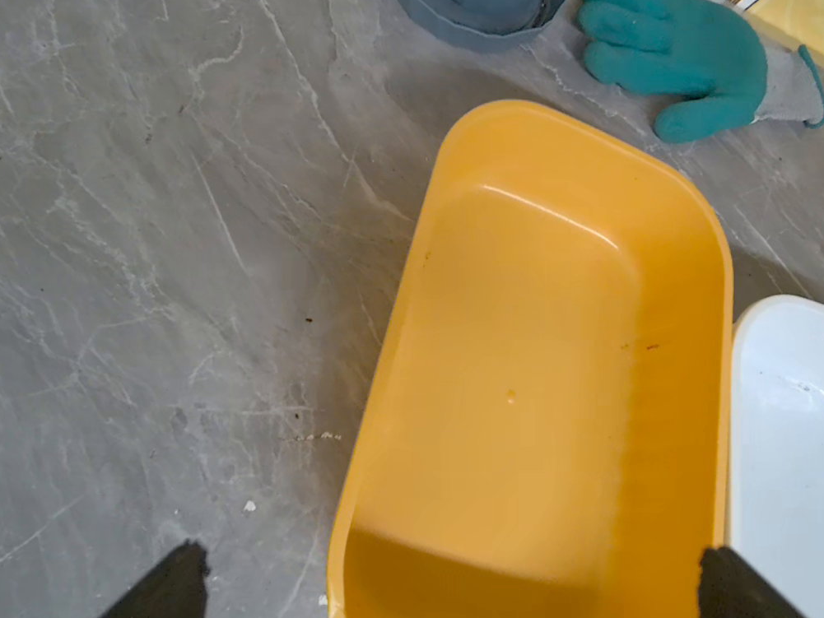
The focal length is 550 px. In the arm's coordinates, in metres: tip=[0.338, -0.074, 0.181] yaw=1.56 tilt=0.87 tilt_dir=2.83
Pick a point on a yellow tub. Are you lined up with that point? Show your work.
Yellow tub: pixel (530, 515)
Going straight down, the gripper lands at: (343, 530)
Gap right in the picture: about 0.103 m
Gap up in the picture: about -0.001 m
Picture right, in the arm's axes = (cos(yaw), sin(yaw)) = (cos(1.56), sin(1.56)) = (0.011, 1.000)
Picture up, in the arm's axes = (-sin(yaw), cos(yaw)) = (-1.000, 0.011)
Move = gap right * picture right + gap up * picture up = 0.103 * (0.011, 1.000) + (-0.001) * (-1.000, 0.011) = (0.002, 0.103) m
Goal = tip + move = (0.338, -0.074) + (0.002, 0.103) = (0.340, 0.029) m
Length of the move = sqrt(0.002^2 + 0.103^2) = 0.103 m
Lined up (within 0.02 m)? 0.103 >= 0.02, so no
